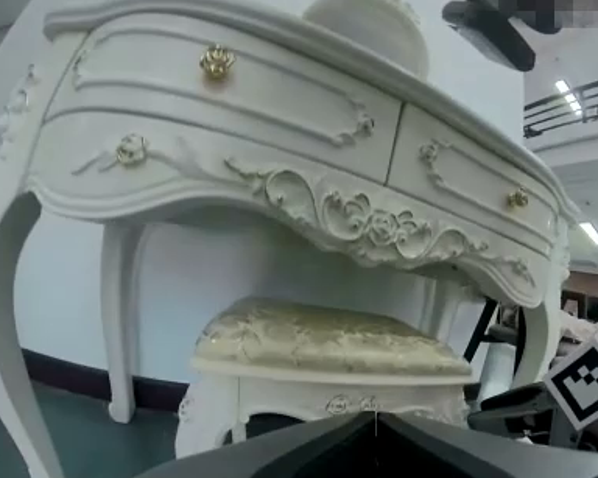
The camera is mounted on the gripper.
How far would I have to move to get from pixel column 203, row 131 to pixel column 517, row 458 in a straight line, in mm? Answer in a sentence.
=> The actual distance between pixel column 203, row 131 and pixel column 517, row 458 is close to 289 mm.
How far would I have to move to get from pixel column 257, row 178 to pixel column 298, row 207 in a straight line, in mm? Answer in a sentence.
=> The actual distance between pixel column 257, row 178 and pixel column 298, row 207 is close to 46 mm.
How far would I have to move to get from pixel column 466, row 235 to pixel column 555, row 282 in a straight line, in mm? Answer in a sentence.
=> The actual distance between pixel column 466, row 235 and pixel column 555, row 282 is close to 306 mm.
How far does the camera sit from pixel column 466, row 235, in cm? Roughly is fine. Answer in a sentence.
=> From where the picture was taken, pixel column 466, row 235 is about 26 cm away.
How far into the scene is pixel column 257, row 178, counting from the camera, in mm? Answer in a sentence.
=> The z-distance from the camera to pixel column 257, row 178 is 229 mm.
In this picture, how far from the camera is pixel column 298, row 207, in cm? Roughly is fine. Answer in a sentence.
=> Looking through the camera, pixel column 298, row 207 is about 23 cm away.
